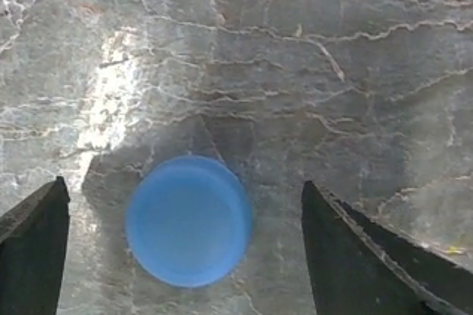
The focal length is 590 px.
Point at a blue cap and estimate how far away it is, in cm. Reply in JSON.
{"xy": [188, 220], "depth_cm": 14.9}
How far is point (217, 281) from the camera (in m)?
0.160
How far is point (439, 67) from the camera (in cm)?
14.4
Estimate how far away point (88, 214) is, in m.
0.163
